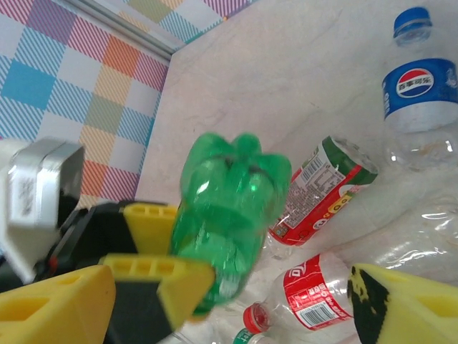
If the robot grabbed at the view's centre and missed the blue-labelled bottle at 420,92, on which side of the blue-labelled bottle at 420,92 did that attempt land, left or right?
Left.

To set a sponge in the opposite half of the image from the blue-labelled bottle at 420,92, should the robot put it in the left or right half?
Left.

